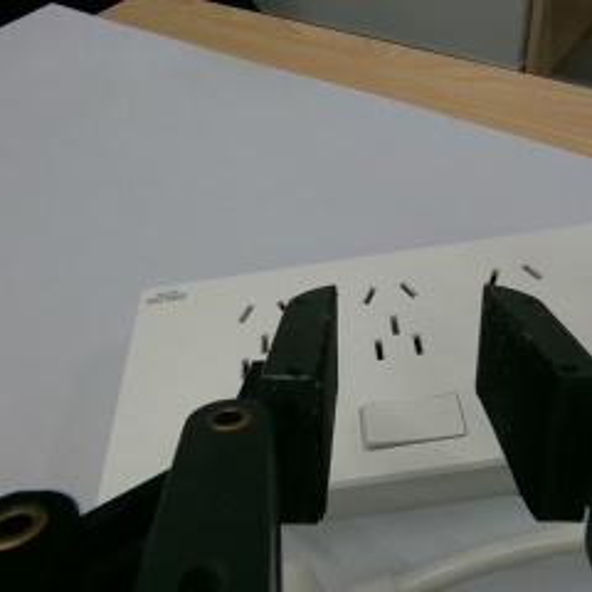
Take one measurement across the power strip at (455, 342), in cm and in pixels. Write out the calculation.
Physical span ≈ 8.6 cm
Opposite edges: (442, 248), (478, 495)
Span in the image = √((478 − 442)² + (495 − 248)²) = 250 px
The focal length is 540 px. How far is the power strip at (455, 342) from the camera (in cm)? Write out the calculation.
Depth = focal length × physical span ÷ span in the image = 540 × 8.6 ÷ 250 = 18.6 cm
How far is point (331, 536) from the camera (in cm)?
16.1
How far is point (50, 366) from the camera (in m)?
0.214
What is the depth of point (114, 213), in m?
0.274
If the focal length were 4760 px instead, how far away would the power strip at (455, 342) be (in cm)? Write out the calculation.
Depth = focal length × physical span ÷ span in the image = 4760 × 8.6 ÷ 250 = 163.7 cm
